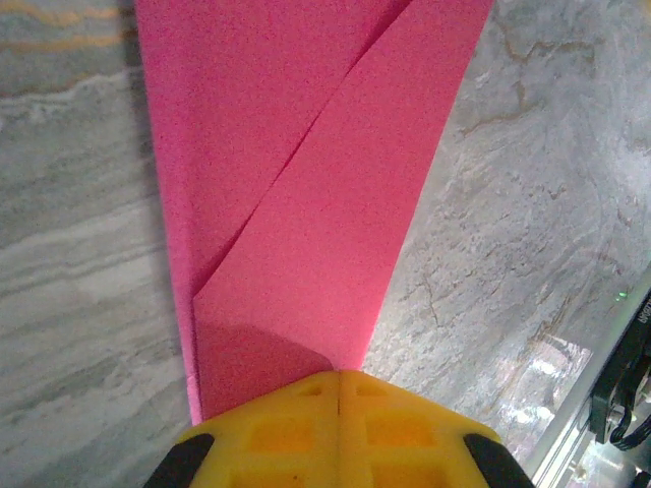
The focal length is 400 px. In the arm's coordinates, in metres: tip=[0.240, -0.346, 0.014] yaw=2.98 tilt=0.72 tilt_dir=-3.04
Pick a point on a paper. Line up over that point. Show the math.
Paper: pixel (305, 203)
Spot straight below the gripper: (335, 394)
Gap right in the image ≈ -0.010 m
Gap up in the image ≈ 0.046 m
Image right, in the arm's axes = (cos(yaw), sin(yaw)) = (cos(2.98), sin(2.98)) = (-0.987, 0.161)
Image up, in the arm's axes = (-sin(yaw), cos(yaw)) = (-0.161, -0.987)
Move = gap right × image right + gap up × image up = -0.010 × (-0.987, 0.161) + 0.046 × (-0.161, -0.987) = (0.002, -0.047) m
New position = tip + move = (0.240, -0.346) + (0.002, -0.047) = (0.242, -0.393) m
Length of the move = √(0.002² + (-0.047)²) = 0.047 m
Lined up before the move (within 0.02 m)? 0.047 ≥ 0.02, so no
